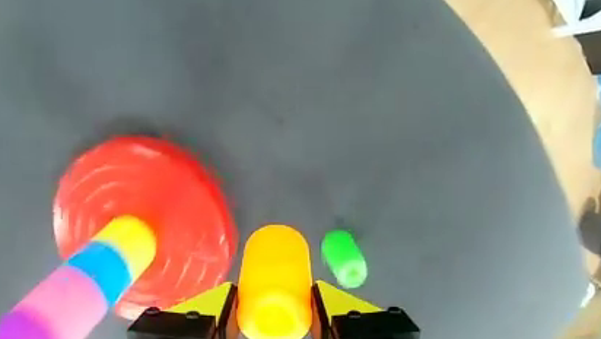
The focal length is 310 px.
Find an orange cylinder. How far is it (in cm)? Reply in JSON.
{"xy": [274, 282], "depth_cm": 9.9}
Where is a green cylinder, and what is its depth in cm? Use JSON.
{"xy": [342, 256], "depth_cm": 22.0}
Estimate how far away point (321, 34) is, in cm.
22.2
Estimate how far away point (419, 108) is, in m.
0.24
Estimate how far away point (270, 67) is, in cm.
22.6
